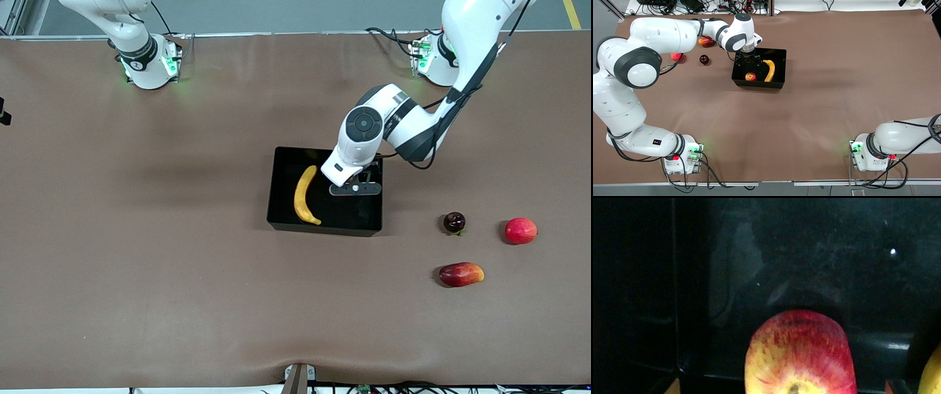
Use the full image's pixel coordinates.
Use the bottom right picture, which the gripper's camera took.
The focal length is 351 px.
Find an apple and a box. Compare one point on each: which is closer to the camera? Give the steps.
Apple: at (800, 372), depth ≈ 19.4 cm
Box: at (811, 212), depth ≈ 23.1 cm
Compare the depths: 19.4 < 23.1
Closer to the camera: apple
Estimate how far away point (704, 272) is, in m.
0.247
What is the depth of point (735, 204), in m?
0.232
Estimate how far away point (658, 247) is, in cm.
22.1
